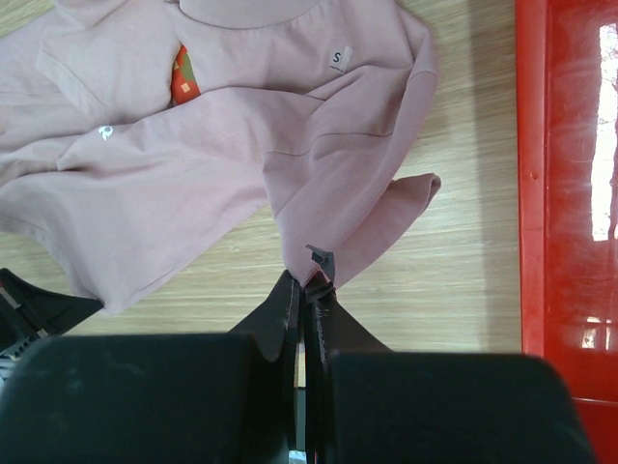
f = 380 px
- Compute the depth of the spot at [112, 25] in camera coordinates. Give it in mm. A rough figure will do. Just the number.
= 323
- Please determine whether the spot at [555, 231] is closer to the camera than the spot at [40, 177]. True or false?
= True.
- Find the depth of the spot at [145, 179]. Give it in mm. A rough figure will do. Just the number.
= 389
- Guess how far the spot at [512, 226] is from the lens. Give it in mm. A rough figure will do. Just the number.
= 292
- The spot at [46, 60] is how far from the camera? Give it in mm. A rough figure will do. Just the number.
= 365
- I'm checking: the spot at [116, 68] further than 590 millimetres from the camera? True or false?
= False.
